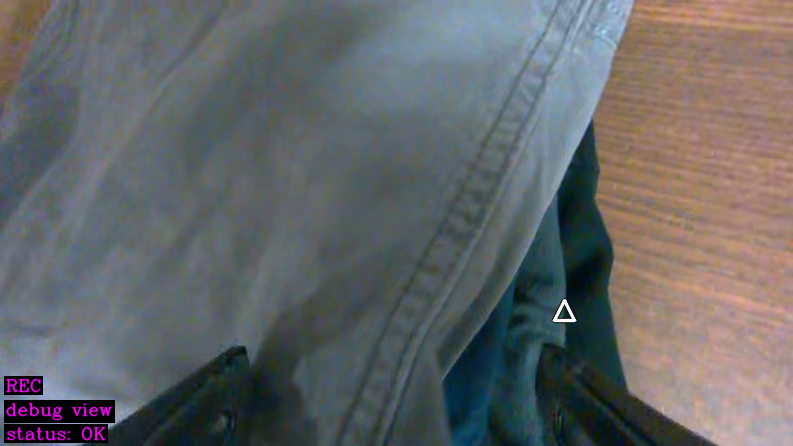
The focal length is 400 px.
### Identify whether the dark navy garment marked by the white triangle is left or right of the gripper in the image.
right

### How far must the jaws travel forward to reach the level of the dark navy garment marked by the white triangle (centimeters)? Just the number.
4.7

